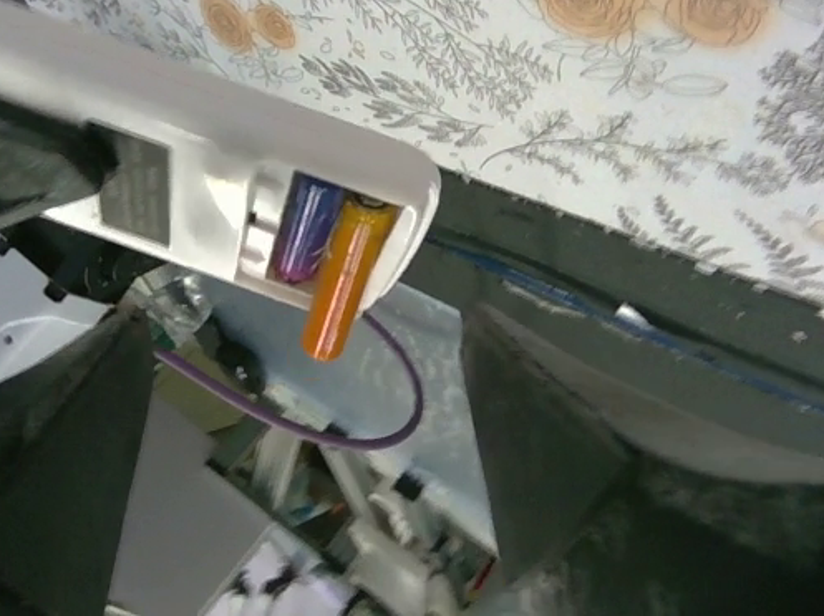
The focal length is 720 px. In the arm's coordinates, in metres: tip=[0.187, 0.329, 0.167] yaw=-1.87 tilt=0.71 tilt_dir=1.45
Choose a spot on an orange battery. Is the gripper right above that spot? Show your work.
Orange battery: at (368, 217)
Where the gripper would land: (328, 290)
Gap right in the image ≈ 0.003 m
Gap up in the image ≈ 0.021 m
Image right, in the arm's axes = (cos(yaw), sin(yaw)) = (cos(-1.87), sin(-1.87)) = (-0.295, -0.956)
Image up, in the arm's axes = (-sin(yaw), cos(yaw)) = (0.956, -0.295)
Move = gap right × image right + gap up × image up = 0.003 × (-0.295, -0.956) + 0.021 × (0.956, -0.295) = (0.019, -0.009) m
Target = tip + move = (0.187, 0.329) + (0.019, -0.009) = (0.206, 0.320) m
Distance to move = √(0.019² + (-0.009)²) = 0.021 m
Lined up (within 0.02 m)? 0.021 ≥ 0.02, so no
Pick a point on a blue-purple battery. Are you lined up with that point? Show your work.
Blue-purple battery: at (315, 197)
Where the gripper would land: (328, 290)
Gap right in the image ≈ -0.007 m
Gap up in the image ≈ 0.022 m
Image right, in the arm's axes = (cos(yaw), sin(yaw)) = (cos(-1.87), sin(-1.87)) = (-0.295, -0.956)
Image up, in the arm's axes = (-sin(yaw), cos(yaw)) = (0.956, -0.295)
Move = gap right × image right + gap up × image up = -0.007 × (-0.295, -0.956) + 0.022 × (0.956, -0.295) = (0.023, 0.000) m
Target = tip + move = (0.187, 0.329) + (0.023, 0.000) = (0.210, 0.329) m
Distance to move = √(0.023² + 0.000²) = 0.023 m
Lined up (within 0.02 m)? 0.023 ≥ 0.02, so no
